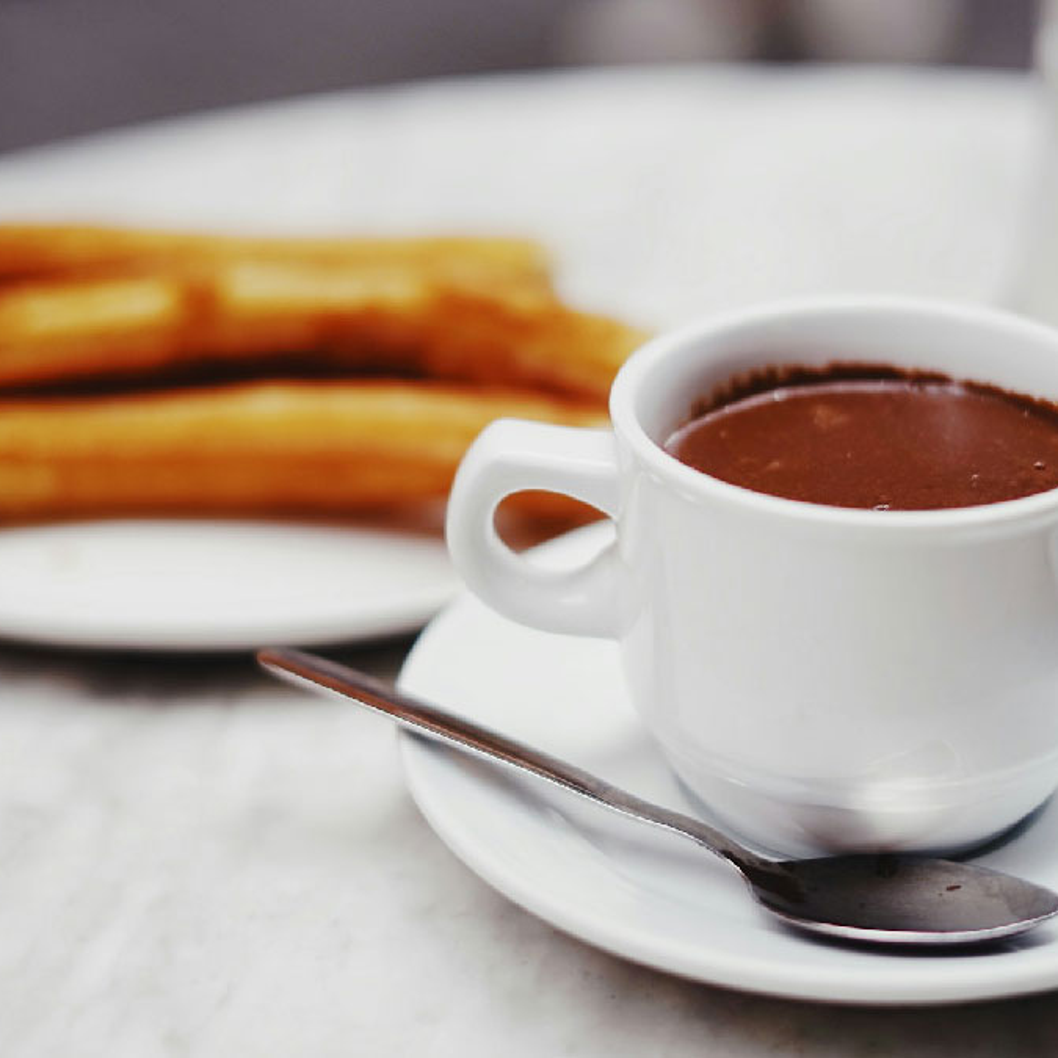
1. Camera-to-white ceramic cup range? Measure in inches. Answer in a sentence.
Its depth is about 15.7 inches.
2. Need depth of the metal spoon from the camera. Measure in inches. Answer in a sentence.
The depth is 16.3 inches.
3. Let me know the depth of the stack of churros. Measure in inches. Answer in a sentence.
That's 23.6 inches.
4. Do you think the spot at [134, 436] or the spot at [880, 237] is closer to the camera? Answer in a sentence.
The nearer one is the spot at [134, 436].
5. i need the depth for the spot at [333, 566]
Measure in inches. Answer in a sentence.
The camera is 22.0 inches from the spot at [333, 566].
